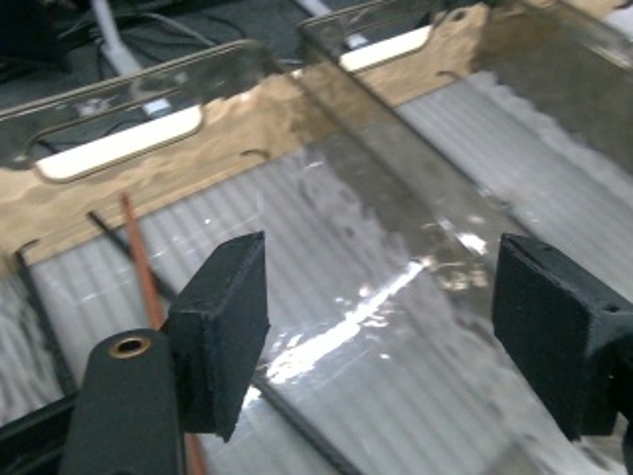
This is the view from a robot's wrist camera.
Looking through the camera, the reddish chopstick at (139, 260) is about 0.231 meters away.
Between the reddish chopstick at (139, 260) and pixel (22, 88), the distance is 1.434 meters.
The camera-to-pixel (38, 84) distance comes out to 1.353 meters.
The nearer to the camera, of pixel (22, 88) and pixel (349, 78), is pixel (349, 78).
